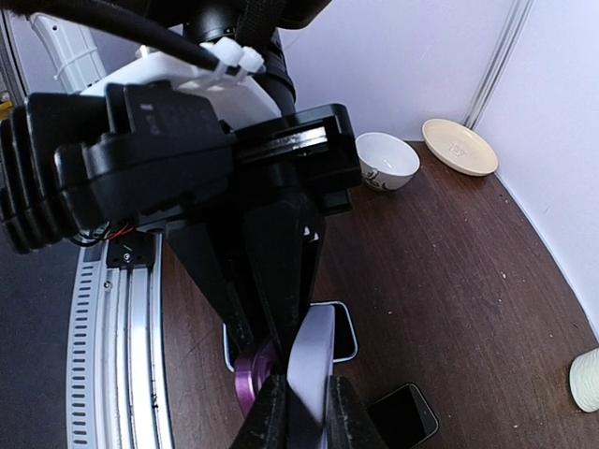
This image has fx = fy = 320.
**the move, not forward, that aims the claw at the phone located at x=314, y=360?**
0.1 cm to the right, 1.4 cm up.

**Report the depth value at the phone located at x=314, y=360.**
Around 8.9 cm.

